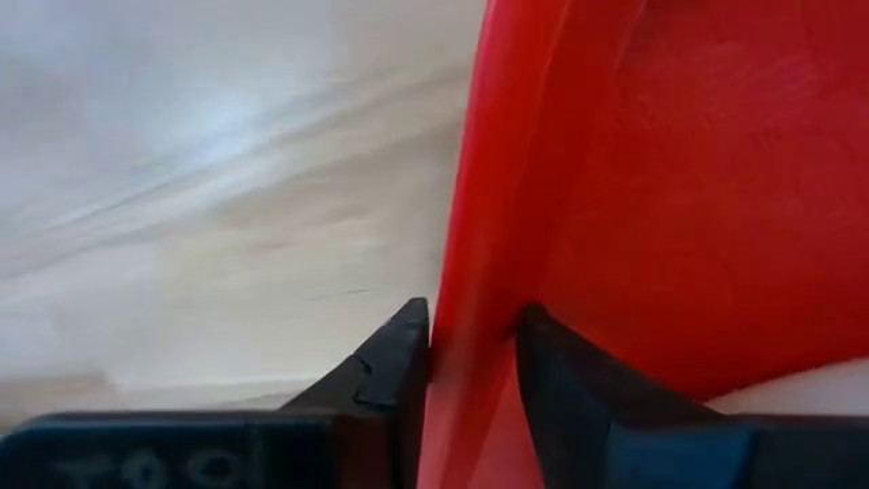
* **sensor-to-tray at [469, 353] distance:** 0.10m
